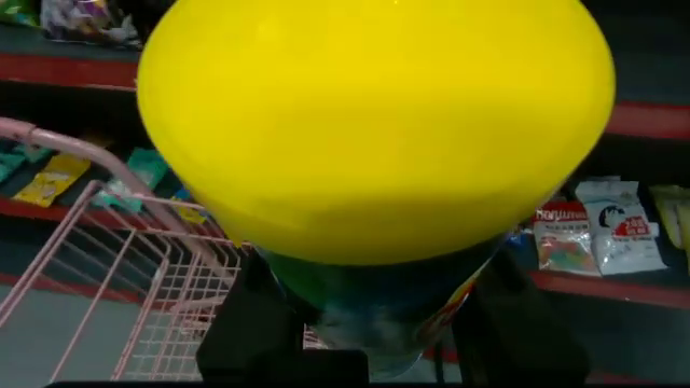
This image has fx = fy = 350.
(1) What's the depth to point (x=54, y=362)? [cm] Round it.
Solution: 111 centimeters
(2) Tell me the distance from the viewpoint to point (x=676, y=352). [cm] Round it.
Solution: 102 centimeters
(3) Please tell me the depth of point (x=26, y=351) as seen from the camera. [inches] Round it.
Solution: 45 inches
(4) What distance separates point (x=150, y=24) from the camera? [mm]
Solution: 541 millimeters
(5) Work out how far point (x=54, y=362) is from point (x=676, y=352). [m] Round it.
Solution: 1.91 meters
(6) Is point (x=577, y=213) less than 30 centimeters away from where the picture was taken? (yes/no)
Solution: no
